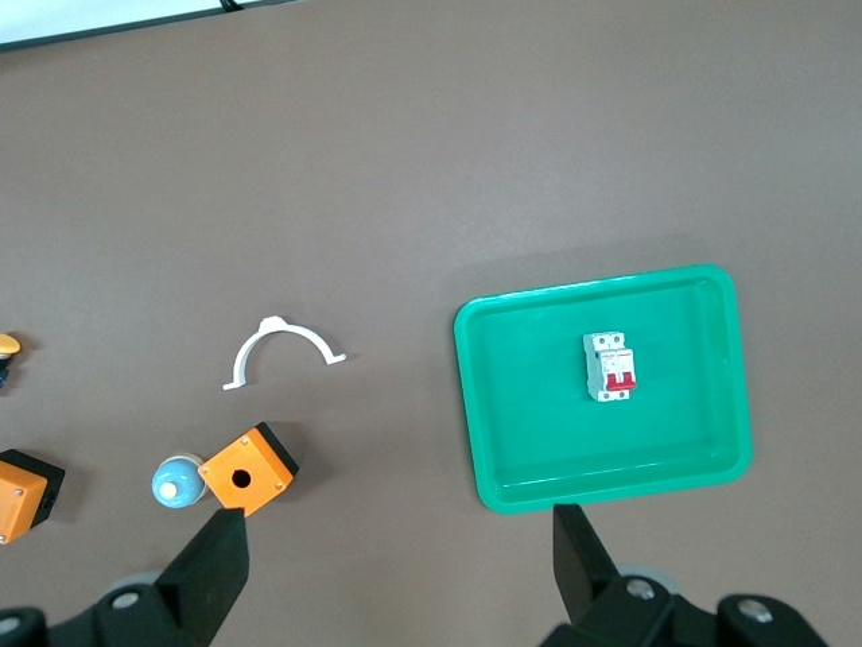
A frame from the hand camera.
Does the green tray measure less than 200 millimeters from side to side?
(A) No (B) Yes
(A) No
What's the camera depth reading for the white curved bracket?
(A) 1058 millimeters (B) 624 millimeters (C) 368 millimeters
(B) 624 millimeters
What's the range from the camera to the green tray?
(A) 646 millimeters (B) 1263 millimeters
(A) 646 millimeters
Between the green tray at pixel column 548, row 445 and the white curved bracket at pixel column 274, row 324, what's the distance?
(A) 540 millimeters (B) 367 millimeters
(B) 367 millimeters
